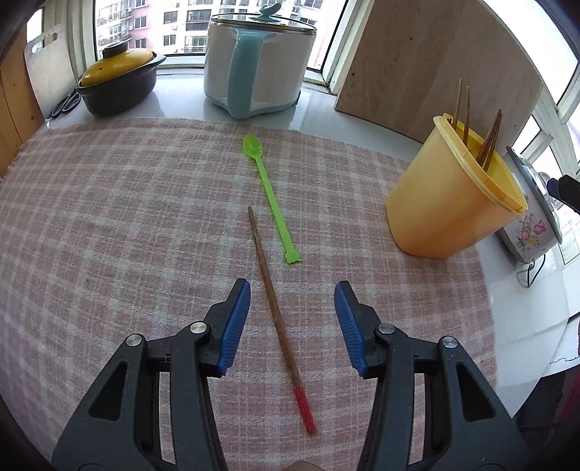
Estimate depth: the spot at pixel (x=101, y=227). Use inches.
6.7 inches
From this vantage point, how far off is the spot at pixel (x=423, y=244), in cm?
21.7 centimeters
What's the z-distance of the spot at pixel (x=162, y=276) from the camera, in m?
0.168 meters
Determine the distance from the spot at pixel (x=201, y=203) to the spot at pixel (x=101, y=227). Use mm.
117 millimeters
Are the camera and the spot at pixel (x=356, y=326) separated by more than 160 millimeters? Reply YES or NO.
NO
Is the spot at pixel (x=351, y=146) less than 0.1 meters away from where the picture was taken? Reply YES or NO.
NO
